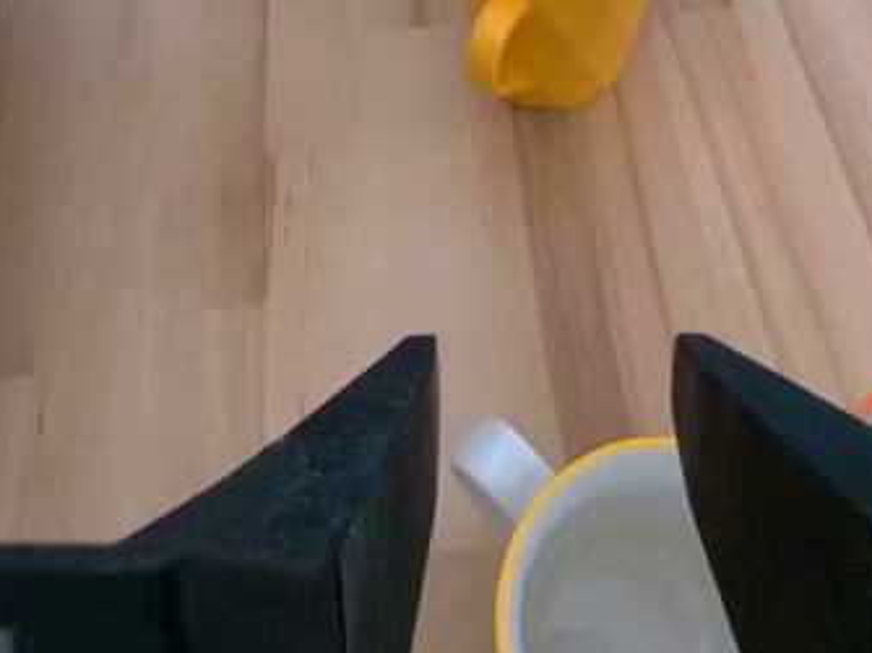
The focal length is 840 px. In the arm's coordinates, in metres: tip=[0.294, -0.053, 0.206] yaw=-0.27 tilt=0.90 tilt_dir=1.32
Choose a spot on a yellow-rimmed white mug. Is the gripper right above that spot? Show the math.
Yellow-rimmed white mug: at (610, 607)
Going straight down, the gripper lands at: (543, 532)
Gap right in the image ≈ 0.023 m
Gap up in the image ≈ -0.009 m
Image right, in the arm's axes = (cos(yaw), sin(yaw)) = (cos(-0.27), sin(-0.27)) = (0.964, -0.267)
Image up, in the arm's axes = (-sin(yaw), cos(yaw)) = (0.267, 0.964)
Move = gap right · image right + gap up · image up = 0.023 · (0.964, -0.267) + (-0.009) · (0.267, 0.964) = (0.020, -0.015) m
New position = tip + move = (0.294, -0.053) + (0.020, -0.015) = (0.314, -0.068) m
Length of the move = √(0.020² + (-0.015)²) = 0.025 m
Lined up (within 0.02 m)? 0.025 ≥ 0.02, so no
